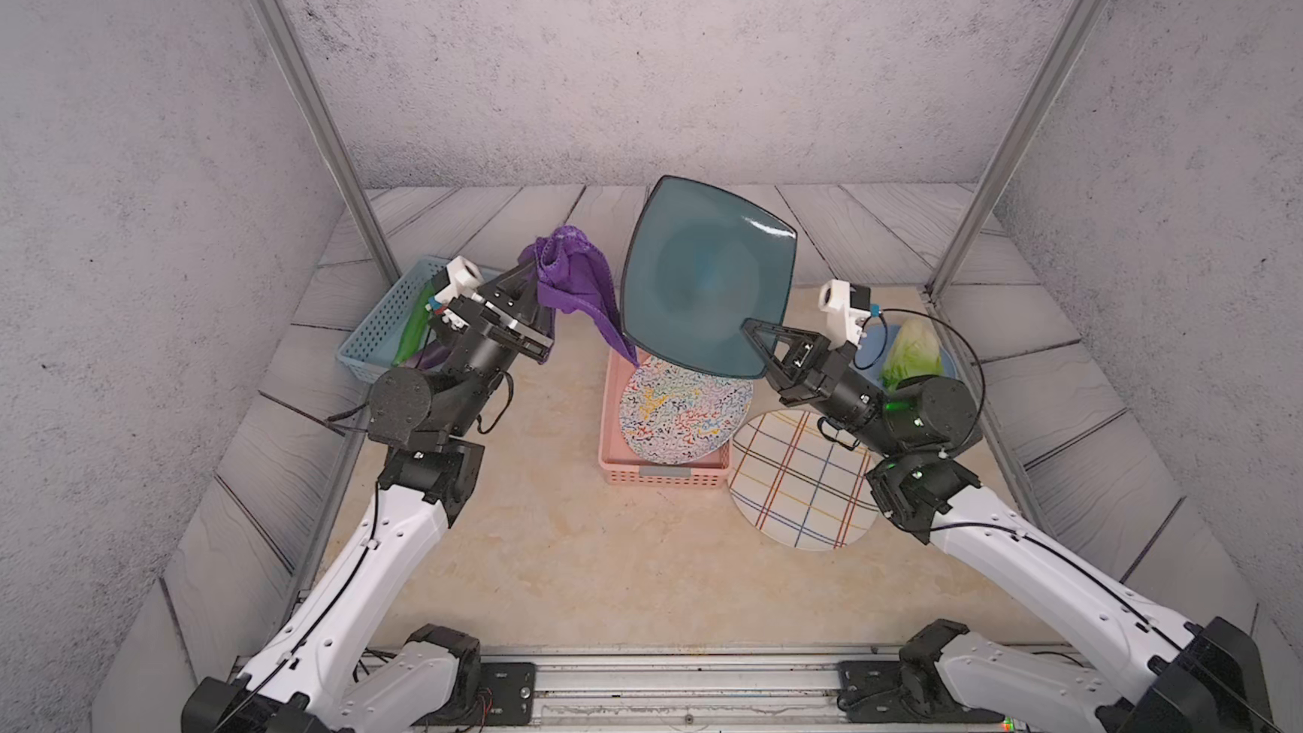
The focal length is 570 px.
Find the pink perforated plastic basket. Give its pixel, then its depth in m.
(619, 466), 0.889 m
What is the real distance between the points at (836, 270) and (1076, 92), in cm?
49.8
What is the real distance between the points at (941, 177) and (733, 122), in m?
0.42
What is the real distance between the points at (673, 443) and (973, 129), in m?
0.76
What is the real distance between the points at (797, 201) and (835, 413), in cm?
63.7
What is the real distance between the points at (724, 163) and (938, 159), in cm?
38.9
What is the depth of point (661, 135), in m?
1.01
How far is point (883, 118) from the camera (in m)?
0.98
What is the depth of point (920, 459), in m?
0.54
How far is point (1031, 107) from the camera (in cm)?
93.7
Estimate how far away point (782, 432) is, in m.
1.00
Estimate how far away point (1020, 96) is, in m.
0.95
